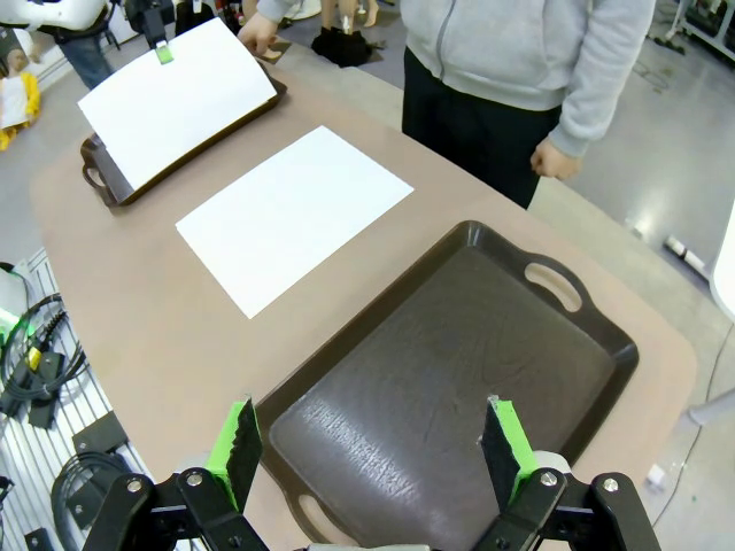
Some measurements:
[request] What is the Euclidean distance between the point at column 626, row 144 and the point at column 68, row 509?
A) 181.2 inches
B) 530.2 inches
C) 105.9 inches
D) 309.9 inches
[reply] C
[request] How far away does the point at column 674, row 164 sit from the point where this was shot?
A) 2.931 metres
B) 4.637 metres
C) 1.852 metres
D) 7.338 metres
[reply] C
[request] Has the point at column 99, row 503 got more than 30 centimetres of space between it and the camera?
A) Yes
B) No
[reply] A
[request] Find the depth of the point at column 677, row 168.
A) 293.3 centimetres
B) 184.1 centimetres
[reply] B
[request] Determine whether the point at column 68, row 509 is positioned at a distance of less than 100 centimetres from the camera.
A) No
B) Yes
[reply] B
